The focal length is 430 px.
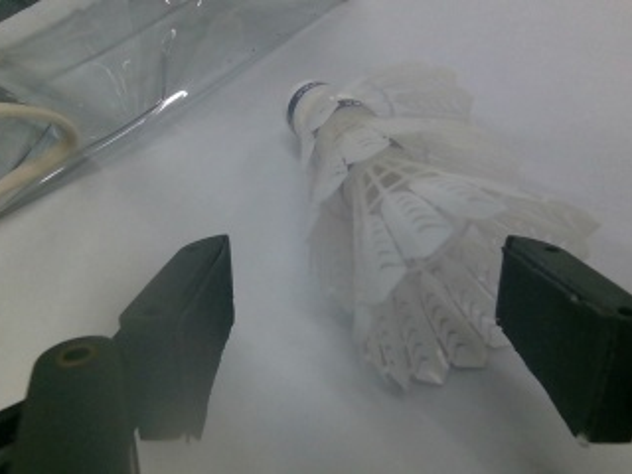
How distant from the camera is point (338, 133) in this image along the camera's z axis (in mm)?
133

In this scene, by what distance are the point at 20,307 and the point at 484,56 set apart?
0.231m

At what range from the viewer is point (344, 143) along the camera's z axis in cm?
12.5

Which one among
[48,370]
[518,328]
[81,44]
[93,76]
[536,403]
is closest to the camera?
[48,370]

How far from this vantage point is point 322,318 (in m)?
0.142

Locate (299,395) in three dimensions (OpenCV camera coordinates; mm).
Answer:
(-5, 48, 130)

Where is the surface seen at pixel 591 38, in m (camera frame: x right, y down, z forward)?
(0.121, -0.087, 0.184)

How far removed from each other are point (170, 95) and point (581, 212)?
209 mm

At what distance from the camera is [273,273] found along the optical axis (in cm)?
15.8

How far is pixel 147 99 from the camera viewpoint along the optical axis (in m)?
0.241

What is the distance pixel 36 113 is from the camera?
195 millimetres

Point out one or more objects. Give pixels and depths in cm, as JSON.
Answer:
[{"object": "shuttlecocks", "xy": [403, 228], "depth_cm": 9.6}]

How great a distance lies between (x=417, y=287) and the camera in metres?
0.111

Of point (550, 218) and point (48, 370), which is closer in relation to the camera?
point (48, 370)

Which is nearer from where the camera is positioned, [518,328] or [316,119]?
[518,328]

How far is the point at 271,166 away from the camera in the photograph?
7.48 inches

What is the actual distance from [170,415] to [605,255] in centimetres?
13.0
